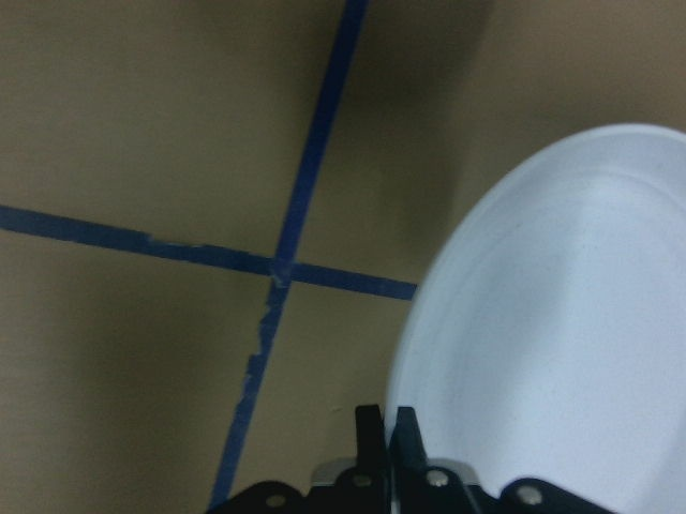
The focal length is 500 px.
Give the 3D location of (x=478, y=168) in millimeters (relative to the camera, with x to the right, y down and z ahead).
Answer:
(68, -46, 255)

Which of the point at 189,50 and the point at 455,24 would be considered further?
the point at 455,24

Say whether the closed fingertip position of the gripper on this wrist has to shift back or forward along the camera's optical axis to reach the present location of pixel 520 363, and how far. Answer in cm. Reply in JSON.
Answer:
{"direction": "forward", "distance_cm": 4.0}

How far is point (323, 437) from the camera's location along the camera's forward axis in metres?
0.265

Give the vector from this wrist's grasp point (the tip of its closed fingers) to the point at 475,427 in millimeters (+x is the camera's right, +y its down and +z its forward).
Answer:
(38, 9, 35)

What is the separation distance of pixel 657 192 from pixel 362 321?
0.467ft

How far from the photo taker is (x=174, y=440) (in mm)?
245

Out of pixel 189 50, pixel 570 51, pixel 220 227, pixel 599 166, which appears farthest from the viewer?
pixel 570 51

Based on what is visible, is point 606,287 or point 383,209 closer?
point 606,287

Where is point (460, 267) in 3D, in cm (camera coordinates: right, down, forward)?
(4.1, 0.3, 17.9)

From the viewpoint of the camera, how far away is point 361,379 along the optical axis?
26.4 cm

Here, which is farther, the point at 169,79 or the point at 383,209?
the point at 383,209

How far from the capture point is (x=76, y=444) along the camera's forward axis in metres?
0.231

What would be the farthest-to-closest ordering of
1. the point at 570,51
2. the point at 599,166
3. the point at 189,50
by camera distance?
the point at 570,51, the point at 189,50, the point at 599,166

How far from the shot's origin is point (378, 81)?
0.754 feet

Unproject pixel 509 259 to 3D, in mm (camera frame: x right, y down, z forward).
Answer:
(62, 0, 188)

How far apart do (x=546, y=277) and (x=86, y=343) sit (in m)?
0.199

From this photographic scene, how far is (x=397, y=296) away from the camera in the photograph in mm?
261

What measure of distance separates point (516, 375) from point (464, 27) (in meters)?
0.161

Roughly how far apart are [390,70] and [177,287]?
14.1cm

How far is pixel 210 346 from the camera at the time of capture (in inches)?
9.41

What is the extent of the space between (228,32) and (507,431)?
0.200 metres

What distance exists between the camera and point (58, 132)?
20.0cm

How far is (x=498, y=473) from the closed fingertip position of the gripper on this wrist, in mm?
69

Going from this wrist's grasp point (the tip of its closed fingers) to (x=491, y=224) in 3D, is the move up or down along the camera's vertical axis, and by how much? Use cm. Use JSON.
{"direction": "up", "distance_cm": 7.0}

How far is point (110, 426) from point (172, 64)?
0.167m

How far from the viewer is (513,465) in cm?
20.1
